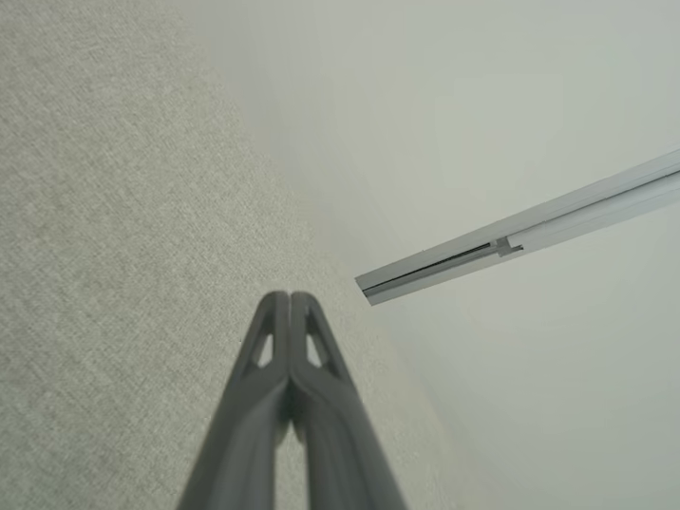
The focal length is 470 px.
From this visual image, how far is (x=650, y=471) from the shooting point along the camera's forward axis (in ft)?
2.83

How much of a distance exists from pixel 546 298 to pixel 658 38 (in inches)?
14.92

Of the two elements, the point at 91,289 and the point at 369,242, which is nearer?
the point at 91,289

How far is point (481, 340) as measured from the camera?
0.82 meters

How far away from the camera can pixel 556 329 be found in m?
0.79

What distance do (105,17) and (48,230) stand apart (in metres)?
0.15

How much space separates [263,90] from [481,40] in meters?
0.30

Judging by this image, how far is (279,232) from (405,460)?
198mm

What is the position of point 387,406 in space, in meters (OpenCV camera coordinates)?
(0.037, 0.119, 0.367)

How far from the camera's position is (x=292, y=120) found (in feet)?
2.26

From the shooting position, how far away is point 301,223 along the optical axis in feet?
1.20

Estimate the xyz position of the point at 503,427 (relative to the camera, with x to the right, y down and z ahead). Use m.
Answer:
(0.305, 0.323, 0.883)

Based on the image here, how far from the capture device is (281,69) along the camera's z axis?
66.1 centimetres

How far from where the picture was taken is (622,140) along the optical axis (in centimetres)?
64.5

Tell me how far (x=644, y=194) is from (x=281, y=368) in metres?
0.74

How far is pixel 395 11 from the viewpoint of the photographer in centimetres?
61.0

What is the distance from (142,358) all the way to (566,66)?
24.77 inches

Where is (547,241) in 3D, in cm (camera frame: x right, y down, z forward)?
(30.9, -2.0, 72.3)

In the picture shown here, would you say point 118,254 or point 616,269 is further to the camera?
point 616,269

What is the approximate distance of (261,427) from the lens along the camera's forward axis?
0.07 meters

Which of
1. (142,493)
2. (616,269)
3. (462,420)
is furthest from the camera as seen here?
(462,420)

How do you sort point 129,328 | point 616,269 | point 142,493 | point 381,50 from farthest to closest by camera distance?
point 616,269 → point 381,50 → point 129,328 → point 142,493

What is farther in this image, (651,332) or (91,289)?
(651,332)
